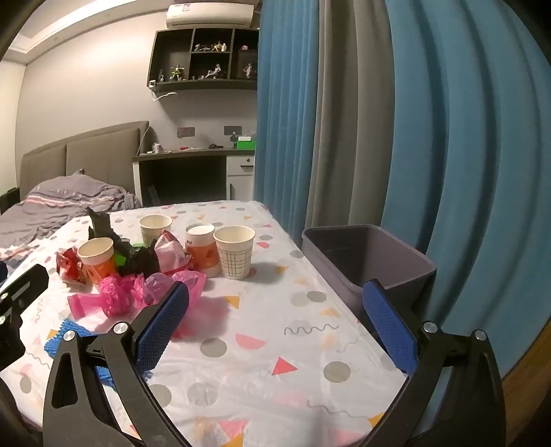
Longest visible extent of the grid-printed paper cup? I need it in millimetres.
92mm.
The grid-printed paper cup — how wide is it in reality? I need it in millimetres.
57mm.
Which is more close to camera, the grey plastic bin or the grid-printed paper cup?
The grid-printed paper cup.
